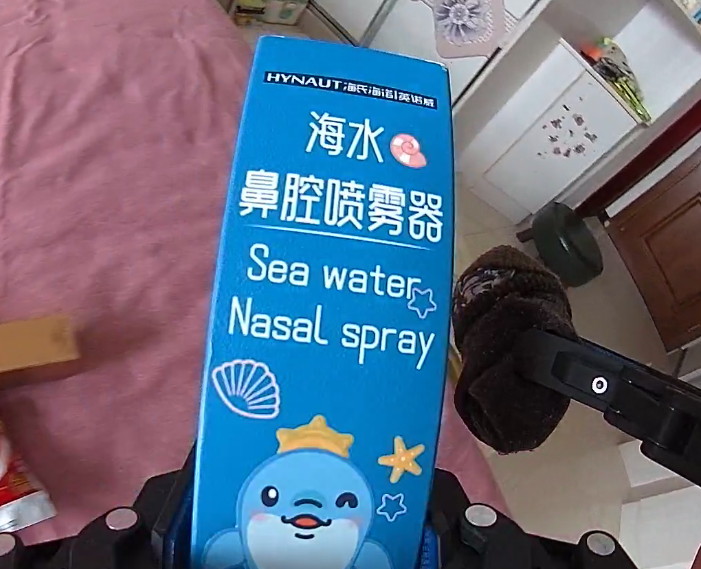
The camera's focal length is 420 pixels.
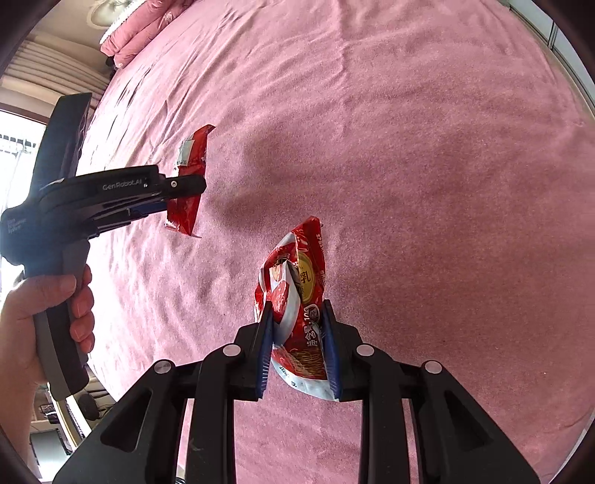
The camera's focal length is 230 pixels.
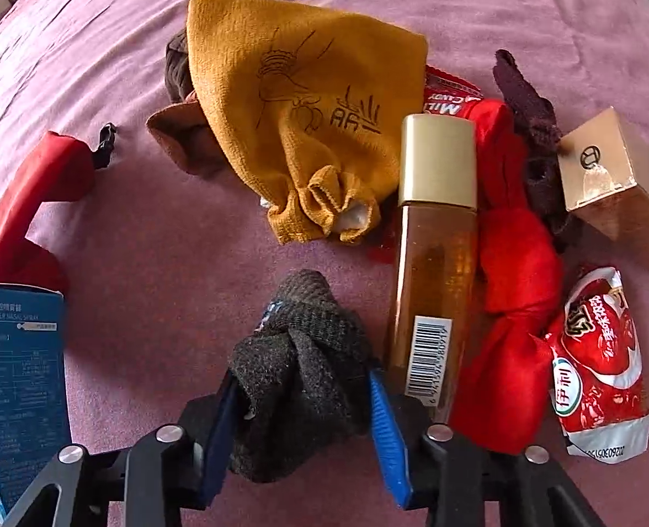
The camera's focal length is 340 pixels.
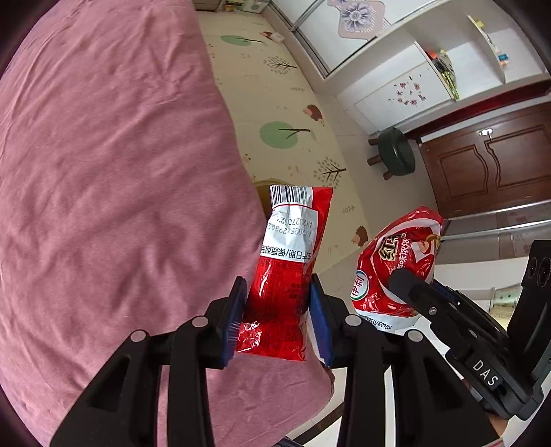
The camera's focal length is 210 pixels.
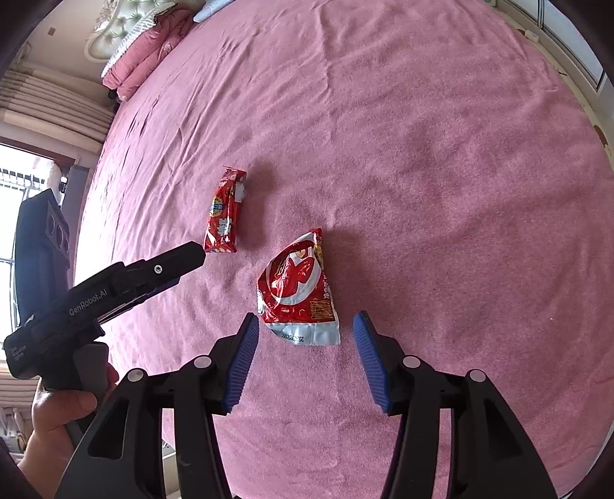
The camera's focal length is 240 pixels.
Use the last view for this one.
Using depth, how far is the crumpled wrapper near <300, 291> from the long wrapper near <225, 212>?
13.8 centimetres
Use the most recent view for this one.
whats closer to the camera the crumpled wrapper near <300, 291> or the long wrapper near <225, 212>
the crumpled wrapper
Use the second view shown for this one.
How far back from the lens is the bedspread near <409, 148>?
14.4 centimetres
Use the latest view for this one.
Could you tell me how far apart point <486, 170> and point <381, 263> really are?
12.7 centimetres
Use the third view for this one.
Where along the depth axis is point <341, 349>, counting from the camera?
10.6 centimetres
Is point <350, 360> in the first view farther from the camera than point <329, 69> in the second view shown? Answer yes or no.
no
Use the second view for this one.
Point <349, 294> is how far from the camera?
15.2 centimetres
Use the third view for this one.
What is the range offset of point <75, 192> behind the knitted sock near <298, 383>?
6.4 centimetres
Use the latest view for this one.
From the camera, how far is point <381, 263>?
18.1 centimetres
